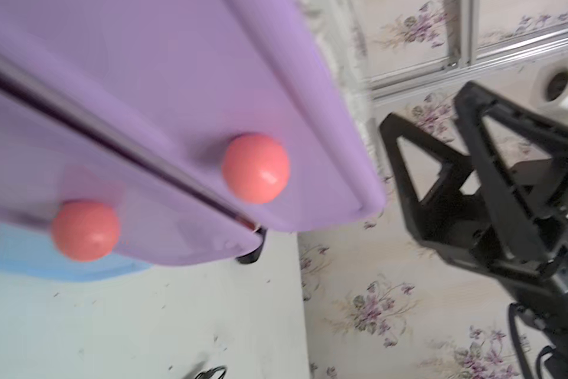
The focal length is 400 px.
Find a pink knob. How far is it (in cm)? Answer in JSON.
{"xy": [255, 162], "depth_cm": 12.8}
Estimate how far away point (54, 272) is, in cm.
25.2
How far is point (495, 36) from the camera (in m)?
0.784
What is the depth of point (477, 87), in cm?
18.6
